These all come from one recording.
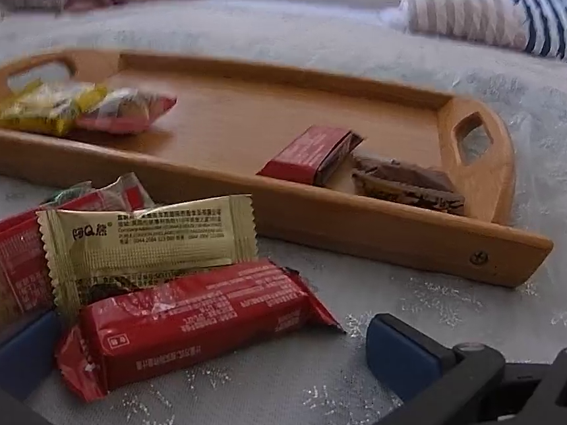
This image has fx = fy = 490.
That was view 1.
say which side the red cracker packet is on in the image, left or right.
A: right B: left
B
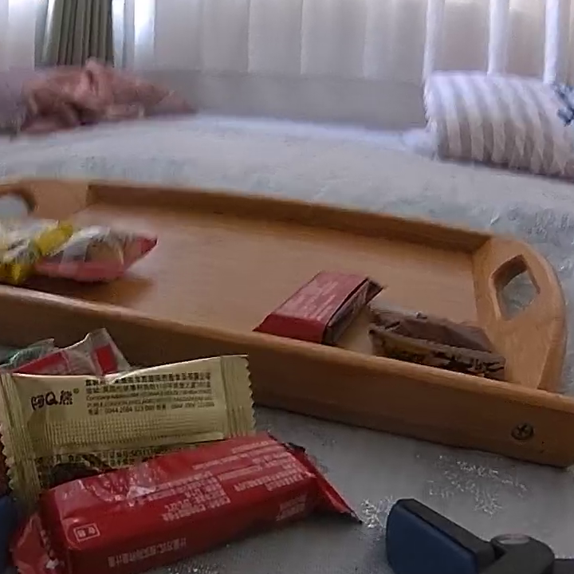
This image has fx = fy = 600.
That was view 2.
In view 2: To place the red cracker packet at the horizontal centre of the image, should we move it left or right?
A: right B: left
A
